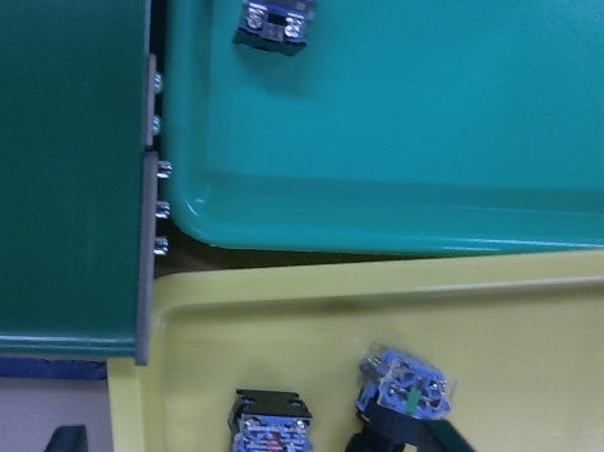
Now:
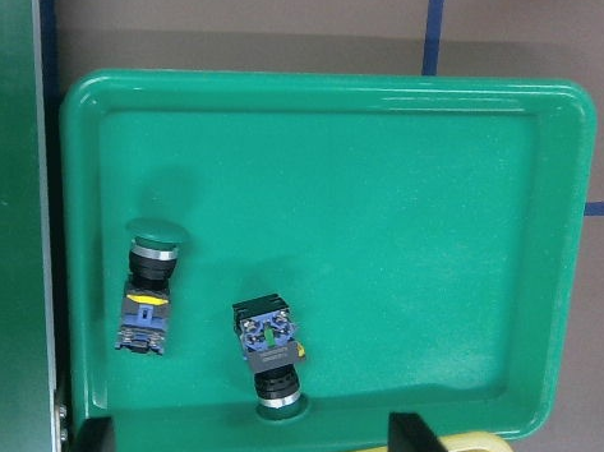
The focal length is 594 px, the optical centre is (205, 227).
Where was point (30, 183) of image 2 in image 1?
out of view
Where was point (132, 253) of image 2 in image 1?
out of view
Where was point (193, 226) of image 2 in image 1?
out of view
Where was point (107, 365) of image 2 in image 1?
[211, 99]
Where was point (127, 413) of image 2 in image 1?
[232, 180]
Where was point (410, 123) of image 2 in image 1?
out of view
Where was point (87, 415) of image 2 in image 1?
[183, 146]
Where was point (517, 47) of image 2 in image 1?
out of view
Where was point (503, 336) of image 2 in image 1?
out of view
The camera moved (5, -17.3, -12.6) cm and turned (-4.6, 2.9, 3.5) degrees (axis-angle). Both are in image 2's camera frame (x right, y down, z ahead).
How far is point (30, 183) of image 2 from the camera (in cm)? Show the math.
Match in image 1: out of view, so can't triangulate
Depth by eye: about 29.5 cm
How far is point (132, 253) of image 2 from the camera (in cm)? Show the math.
Match in image 1: out of view, so can't triangulate
Depth by eye: about 35.5 cm
